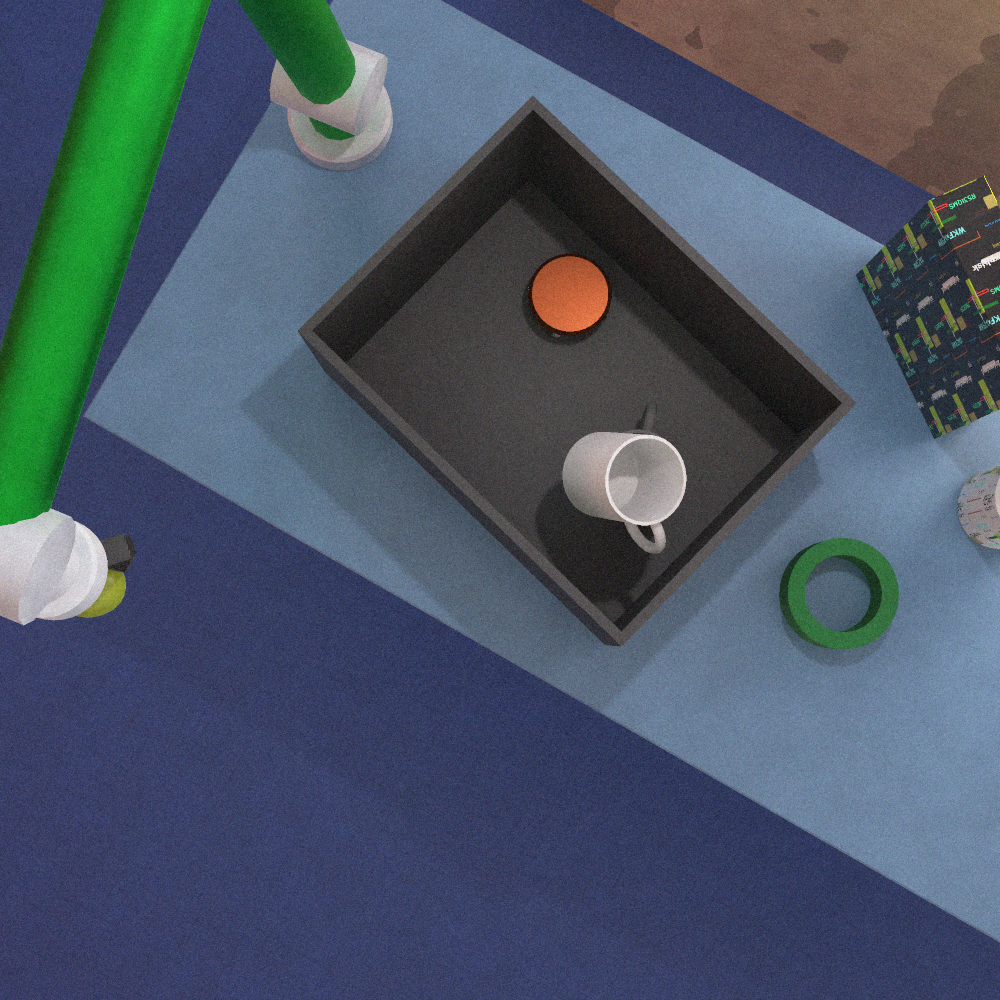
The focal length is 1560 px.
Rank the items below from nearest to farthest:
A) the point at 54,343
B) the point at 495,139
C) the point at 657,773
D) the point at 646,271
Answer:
the point at 54,343 → the point at 495,139 → the point at 646,271 → the point at 657,773

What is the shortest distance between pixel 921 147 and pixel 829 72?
17.8 cm

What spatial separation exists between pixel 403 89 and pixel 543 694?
944mm

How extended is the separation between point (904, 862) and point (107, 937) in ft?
3.881

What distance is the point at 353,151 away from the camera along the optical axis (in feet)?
5.219

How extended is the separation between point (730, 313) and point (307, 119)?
19.28 inches

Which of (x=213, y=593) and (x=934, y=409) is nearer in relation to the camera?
(x=934, y=409)

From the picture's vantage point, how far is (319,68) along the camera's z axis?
1.361 metres

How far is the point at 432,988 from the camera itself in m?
2.200

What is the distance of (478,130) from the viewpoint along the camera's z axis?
162.8 centimetres

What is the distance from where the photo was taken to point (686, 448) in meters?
1.596

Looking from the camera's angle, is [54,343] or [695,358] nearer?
[54,343]

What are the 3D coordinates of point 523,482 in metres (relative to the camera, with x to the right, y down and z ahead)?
(0.024, -0.018, 1.593)

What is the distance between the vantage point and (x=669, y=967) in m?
2.202

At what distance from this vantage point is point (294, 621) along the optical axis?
2245 millimetres

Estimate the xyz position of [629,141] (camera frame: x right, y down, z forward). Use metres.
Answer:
(0.135, -0.374, 1.627)

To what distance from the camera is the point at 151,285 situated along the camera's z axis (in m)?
2.287

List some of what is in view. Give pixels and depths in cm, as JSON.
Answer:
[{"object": "mug", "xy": [631, 482], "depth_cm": 148.1}]
